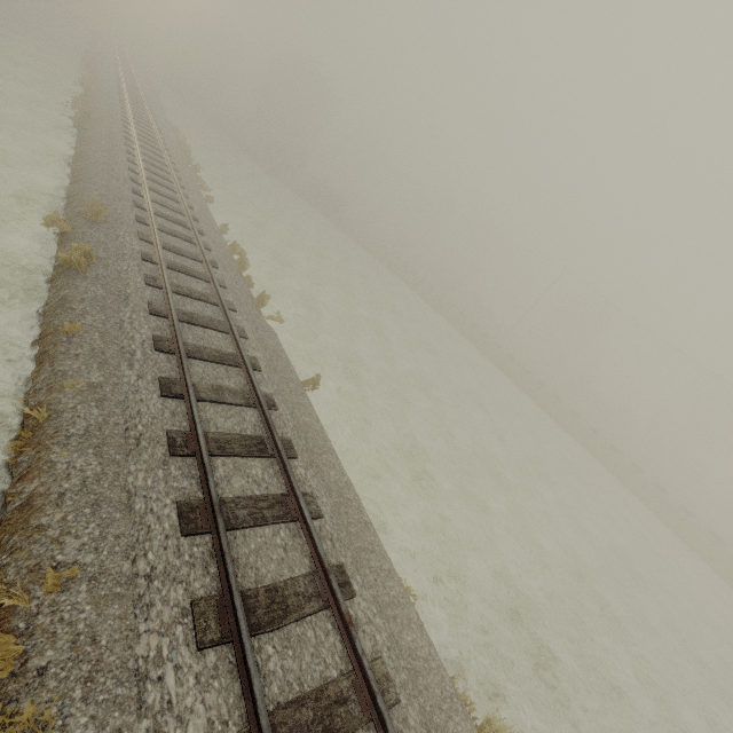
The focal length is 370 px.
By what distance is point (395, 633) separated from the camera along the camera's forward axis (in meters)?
5.99

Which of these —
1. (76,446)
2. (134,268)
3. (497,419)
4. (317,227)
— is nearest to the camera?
(76,446)

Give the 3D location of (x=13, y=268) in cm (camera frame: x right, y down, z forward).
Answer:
(-877, -243, 909)

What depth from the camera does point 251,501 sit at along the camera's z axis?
614cm

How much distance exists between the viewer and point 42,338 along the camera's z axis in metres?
7.10

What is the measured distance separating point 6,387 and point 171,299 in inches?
146

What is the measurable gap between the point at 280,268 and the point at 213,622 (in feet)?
64.2

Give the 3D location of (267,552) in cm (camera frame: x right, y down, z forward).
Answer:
(-152, 286, 564)

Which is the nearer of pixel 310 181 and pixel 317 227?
pixel 317 227

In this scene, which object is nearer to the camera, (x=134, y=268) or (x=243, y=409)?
(x=243, y=409)

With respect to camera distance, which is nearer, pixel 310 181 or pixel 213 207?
pixel 213 207

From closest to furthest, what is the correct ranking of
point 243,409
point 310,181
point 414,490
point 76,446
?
1. point 76,446
2. point 243,409
3. point 414,490
4. point 310,181

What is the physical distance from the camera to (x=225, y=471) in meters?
6.36

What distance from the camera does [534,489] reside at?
55.9 ft

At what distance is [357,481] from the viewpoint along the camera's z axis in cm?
1035

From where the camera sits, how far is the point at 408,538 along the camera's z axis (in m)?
9.61

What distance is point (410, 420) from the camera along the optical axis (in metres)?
15.5

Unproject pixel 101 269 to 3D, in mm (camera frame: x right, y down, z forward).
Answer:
(-6641, -2424, 9180)

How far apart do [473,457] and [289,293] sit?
12.1 metres

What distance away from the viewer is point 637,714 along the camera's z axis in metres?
9.12
